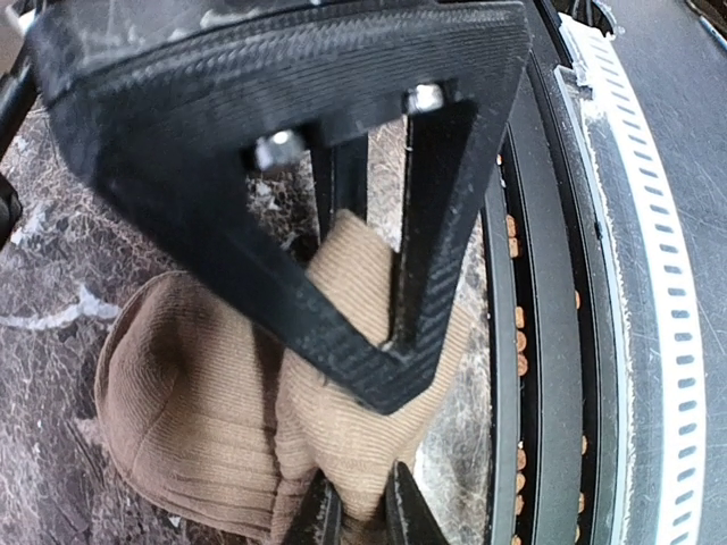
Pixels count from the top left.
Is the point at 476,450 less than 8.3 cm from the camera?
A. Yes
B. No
B
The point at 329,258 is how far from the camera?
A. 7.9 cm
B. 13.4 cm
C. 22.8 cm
A
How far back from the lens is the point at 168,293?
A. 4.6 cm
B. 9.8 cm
B
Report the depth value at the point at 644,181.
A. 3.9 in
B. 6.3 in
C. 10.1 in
B
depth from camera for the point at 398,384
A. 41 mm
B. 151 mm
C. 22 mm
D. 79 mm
D
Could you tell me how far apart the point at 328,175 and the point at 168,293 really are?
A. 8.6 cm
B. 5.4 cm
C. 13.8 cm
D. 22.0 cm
B
